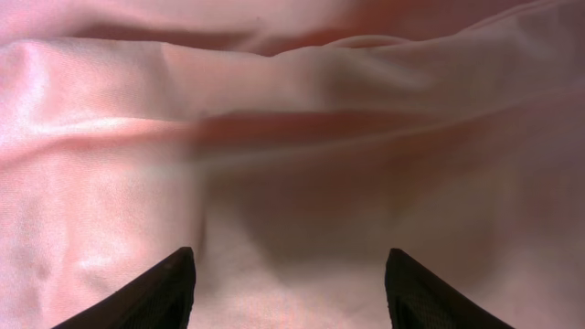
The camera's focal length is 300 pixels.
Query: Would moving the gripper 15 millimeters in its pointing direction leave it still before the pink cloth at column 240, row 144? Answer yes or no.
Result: yes
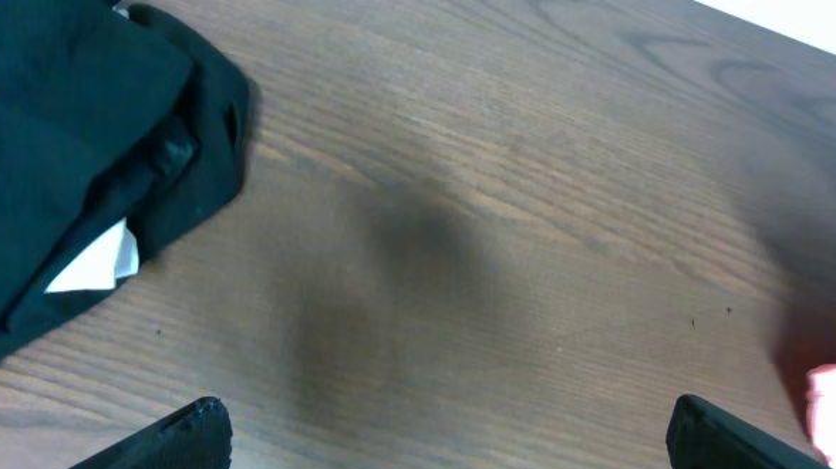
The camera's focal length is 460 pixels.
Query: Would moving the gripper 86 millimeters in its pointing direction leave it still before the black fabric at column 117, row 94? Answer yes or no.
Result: yes
